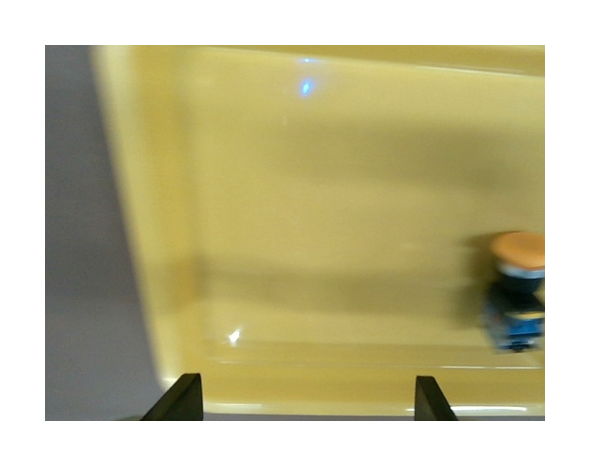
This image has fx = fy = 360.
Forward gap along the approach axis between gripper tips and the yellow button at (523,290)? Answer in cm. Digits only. 6.6
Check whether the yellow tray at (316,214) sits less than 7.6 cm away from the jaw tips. no
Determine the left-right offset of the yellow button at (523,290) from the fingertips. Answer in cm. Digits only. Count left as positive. -12.9
